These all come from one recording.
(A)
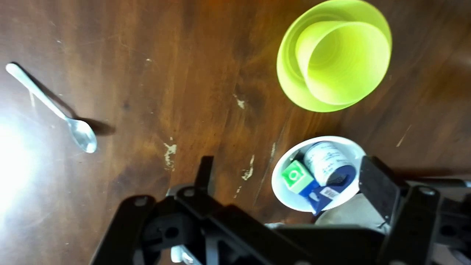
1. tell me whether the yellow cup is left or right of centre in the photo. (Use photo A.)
right
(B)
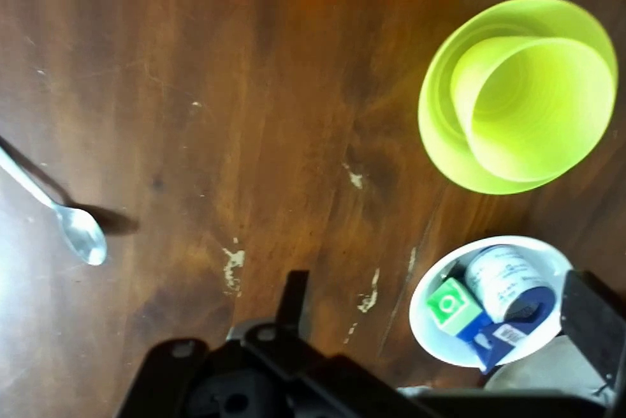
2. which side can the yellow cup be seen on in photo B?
right
